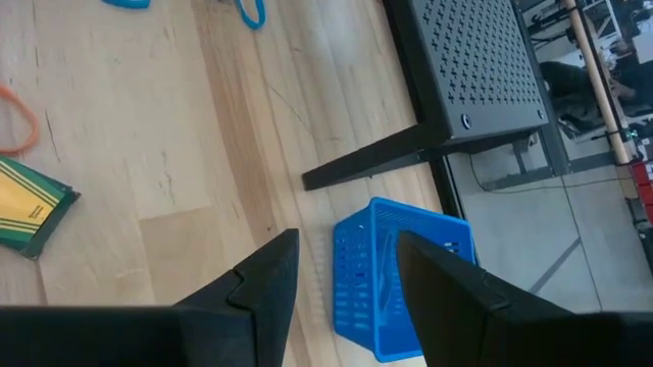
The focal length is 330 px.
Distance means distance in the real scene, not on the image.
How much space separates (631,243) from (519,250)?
2416 mm

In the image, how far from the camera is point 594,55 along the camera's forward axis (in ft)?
6.500

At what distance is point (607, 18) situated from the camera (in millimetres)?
2103

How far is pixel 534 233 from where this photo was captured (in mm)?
2908

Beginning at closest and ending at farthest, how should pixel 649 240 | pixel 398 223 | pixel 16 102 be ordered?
1. pixel 16 102
2. pixel 398 223
3. pixel 649 240

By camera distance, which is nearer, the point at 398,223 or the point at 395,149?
the point at 395,149

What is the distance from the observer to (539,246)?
2928mm

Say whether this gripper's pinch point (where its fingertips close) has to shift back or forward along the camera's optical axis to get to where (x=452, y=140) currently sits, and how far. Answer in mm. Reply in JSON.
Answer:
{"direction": "forward", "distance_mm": 73}

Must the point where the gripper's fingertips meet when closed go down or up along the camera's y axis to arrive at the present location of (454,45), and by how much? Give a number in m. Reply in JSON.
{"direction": "up", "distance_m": 0.103}

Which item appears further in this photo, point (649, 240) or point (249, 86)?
point (649, 240)

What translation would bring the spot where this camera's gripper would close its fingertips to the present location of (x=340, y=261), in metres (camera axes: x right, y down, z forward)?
(0.003, 0.044, 0.161)

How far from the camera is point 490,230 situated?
238.2 cm

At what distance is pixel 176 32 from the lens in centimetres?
23.3

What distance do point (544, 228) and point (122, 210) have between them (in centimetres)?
366.7

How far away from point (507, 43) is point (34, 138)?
0.334 meters

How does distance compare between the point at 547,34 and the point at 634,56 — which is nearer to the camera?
the point at 634,56

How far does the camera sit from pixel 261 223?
245 millimetres

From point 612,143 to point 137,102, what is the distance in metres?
2.589

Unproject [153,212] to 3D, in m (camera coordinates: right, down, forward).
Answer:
(-0.102, 0.016, 0.198)

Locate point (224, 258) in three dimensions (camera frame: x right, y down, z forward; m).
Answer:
(-0.066, 0.049, 0.220)

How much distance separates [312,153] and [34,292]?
205 millimetres

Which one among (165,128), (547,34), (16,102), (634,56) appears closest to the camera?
(16,102)

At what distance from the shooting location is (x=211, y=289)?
0.065 meters

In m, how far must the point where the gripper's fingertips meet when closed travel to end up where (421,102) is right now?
0.110

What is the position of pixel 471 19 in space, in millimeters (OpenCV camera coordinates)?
(103, -115, 228)

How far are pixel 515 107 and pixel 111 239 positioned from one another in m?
0.286

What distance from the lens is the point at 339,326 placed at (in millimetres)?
258
